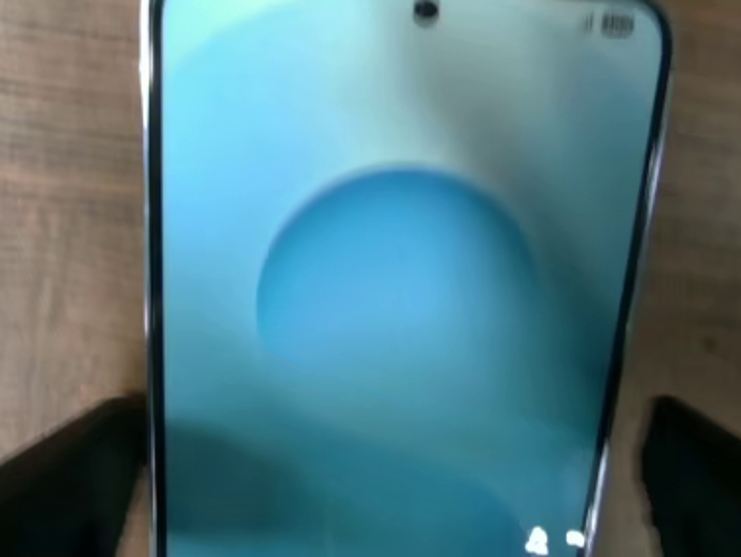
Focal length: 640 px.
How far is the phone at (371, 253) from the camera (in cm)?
8.8
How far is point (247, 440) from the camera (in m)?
0.089
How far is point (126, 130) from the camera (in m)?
0.090
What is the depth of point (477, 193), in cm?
8.5
